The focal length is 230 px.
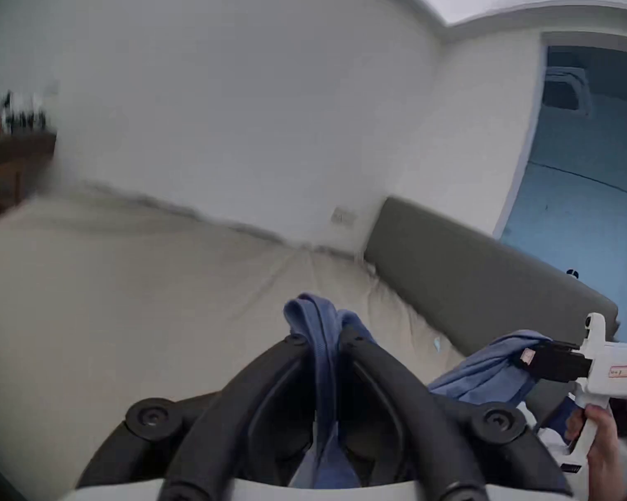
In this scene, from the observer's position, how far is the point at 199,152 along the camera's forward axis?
1110 millimetres

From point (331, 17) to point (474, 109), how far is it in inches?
41.40

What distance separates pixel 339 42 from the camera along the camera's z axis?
1021mm

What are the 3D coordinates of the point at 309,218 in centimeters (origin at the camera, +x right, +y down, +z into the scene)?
(-2.8, -20.0, 148.1)

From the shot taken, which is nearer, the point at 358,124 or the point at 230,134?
the point at 230,134

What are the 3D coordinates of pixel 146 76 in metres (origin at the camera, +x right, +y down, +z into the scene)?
(-0.932, -0.895, 0.810)

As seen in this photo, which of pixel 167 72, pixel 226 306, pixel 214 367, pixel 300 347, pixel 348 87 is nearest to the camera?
pixel 300 347

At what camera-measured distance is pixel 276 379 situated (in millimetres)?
73

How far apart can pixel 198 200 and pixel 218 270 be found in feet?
1.918

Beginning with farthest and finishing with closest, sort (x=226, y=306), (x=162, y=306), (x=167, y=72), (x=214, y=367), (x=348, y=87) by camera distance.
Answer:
(x=348, y=87) > (x=167, y=72) > (x=226, y=306) > (x=162, y=306) > (x=214, y=367)

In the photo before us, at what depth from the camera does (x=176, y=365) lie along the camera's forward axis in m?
0.434

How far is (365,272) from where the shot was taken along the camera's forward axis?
1.474 m

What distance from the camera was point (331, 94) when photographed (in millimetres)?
1172

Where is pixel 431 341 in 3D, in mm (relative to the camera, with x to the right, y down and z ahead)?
(504, 412, 902)

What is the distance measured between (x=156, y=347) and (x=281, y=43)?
146.8cm

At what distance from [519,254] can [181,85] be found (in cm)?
179.0

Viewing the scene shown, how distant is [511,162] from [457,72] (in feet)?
2.917

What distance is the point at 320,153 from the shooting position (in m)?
1.321

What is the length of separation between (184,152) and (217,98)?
0.340 metres

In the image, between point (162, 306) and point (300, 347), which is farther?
point (162, 306)

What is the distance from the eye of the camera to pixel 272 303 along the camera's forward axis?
81.8cm

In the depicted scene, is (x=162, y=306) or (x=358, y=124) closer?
(x=162, y=306)

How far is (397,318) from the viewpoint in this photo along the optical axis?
103.0 cm
